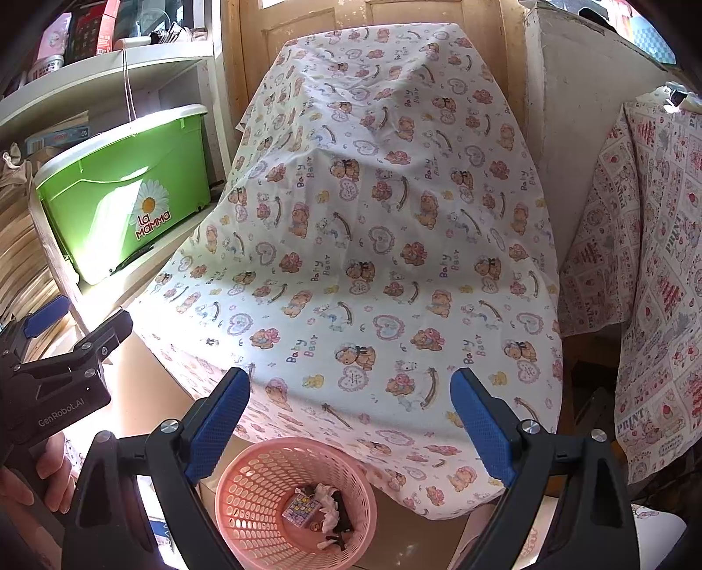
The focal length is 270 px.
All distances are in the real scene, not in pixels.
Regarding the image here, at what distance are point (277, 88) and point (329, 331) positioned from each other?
19.04 inches

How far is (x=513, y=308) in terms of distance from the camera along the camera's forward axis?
11.07 inches

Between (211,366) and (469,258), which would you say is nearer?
(211,366)

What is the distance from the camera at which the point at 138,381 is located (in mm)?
431

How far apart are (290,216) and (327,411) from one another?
0.829 ft

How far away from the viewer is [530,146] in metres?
0.352

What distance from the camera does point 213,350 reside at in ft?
0.863

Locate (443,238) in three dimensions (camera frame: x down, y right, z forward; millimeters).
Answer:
(-69, 113, 309)

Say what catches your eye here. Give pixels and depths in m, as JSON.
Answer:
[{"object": "small printed packet", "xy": [301, 510], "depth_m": 0.421}]

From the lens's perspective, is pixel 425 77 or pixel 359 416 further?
pixel 425 77

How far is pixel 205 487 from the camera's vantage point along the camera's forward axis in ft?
1.525

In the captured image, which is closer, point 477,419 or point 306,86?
point 477,419

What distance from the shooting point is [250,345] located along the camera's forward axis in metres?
0.269

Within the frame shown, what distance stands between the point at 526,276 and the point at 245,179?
1.377ft

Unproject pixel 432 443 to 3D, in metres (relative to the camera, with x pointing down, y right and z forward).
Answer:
(0.121, 0.067, 0.189)

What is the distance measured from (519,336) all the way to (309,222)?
294 millimetres

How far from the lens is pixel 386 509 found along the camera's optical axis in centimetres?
40.3

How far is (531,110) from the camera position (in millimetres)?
333
